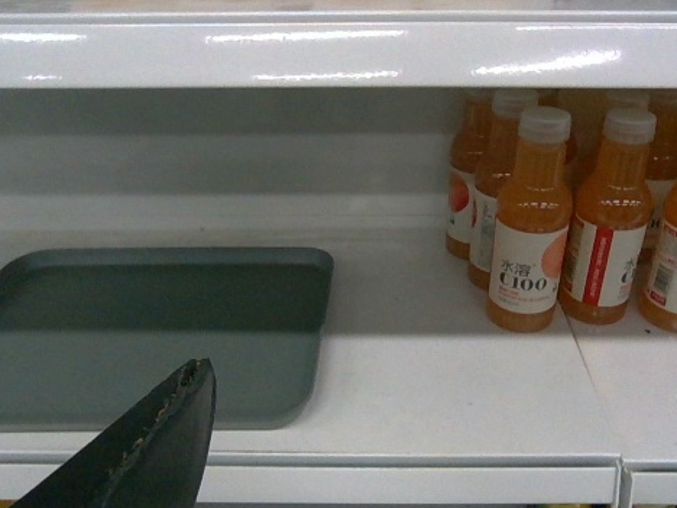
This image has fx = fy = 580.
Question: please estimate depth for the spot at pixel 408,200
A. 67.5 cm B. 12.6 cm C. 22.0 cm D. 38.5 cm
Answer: A

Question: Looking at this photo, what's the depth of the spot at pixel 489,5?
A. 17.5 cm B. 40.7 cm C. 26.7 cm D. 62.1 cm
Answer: C

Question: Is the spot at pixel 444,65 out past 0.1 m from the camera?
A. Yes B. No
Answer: A

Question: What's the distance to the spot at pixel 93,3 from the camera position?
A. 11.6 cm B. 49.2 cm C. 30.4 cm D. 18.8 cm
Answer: C

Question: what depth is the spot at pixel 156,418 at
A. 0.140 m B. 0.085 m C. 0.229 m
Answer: B

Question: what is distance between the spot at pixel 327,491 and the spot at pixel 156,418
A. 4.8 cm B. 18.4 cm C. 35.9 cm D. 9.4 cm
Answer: C

